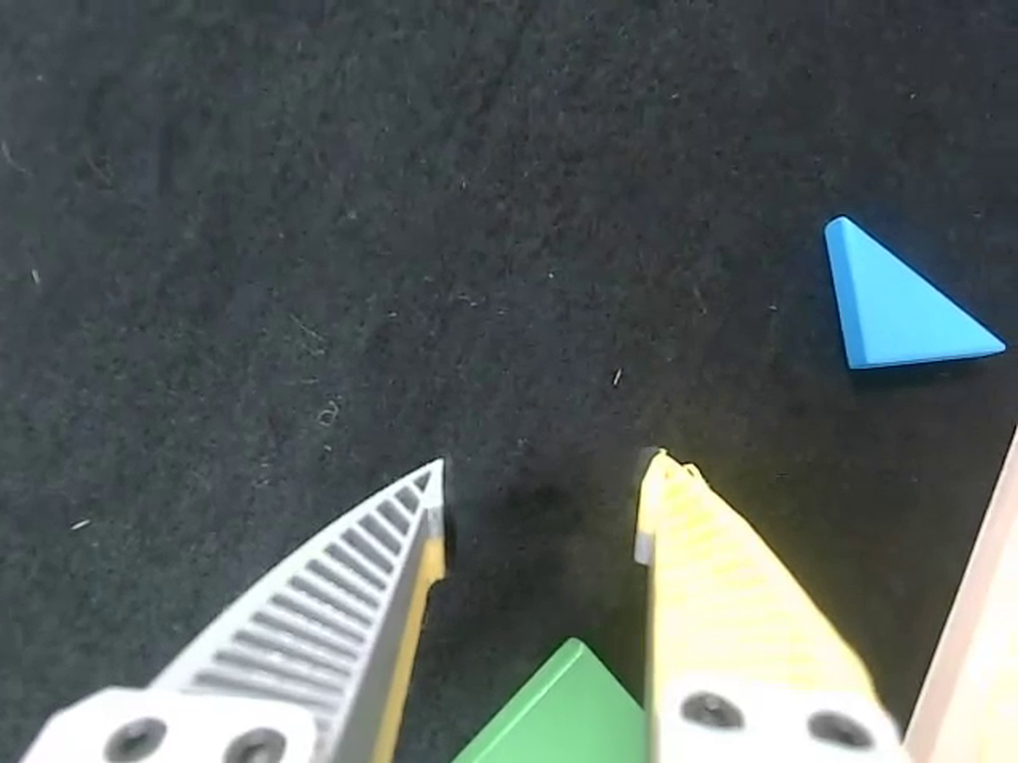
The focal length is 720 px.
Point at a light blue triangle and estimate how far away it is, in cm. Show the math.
Location: (891, 307)
Edges: (849, 369), (923, 277)
Size in the image = sqrt((923 - 849)^2 + (369 - 277)^2) = 118 px
True size ≈ 2.6 cm
Depth = focal length * true size / size in the image = 720 * 2.6 / 118 = 15.9 cm
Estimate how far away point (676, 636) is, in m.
0.09
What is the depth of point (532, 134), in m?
0.17
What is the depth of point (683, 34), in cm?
17.3
